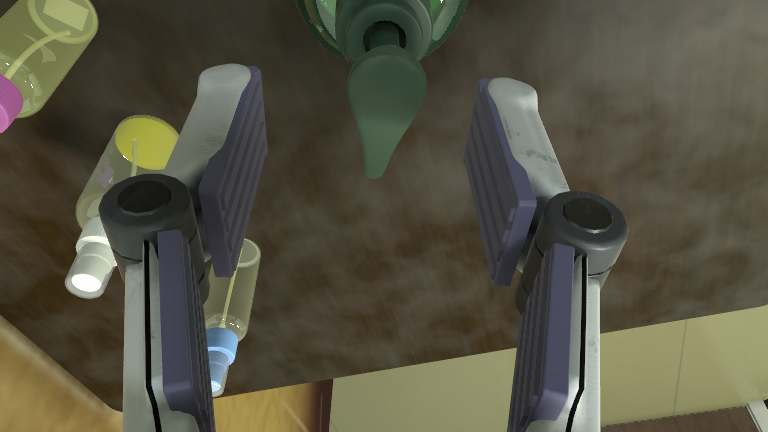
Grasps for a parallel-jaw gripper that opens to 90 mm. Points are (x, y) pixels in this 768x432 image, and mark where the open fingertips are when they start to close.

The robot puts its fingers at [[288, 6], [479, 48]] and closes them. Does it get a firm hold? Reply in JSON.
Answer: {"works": true}

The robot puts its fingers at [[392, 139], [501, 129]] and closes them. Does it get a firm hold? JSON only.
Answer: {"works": false, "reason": "finger_hits_object"}

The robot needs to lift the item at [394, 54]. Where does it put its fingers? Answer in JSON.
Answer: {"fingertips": [[315, 74], [453, 69]]}

